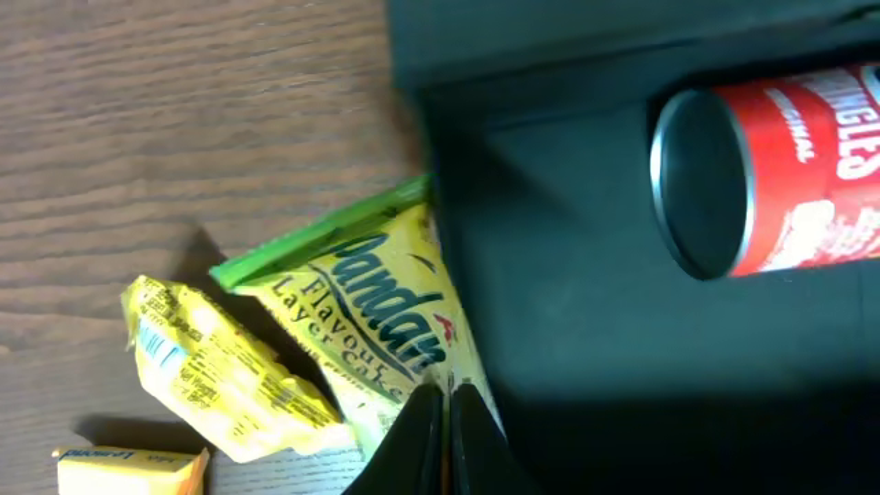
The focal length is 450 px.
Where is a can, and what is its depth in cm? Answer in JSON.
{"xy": [765, 146], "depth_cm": 12.6}
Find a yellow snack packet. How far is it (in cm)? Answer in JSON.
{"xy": [209, 371], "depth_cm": 18.4}
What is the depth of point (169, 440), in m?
0.22
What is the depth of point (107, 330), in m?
0.22
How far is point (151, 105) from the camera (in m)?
0.20
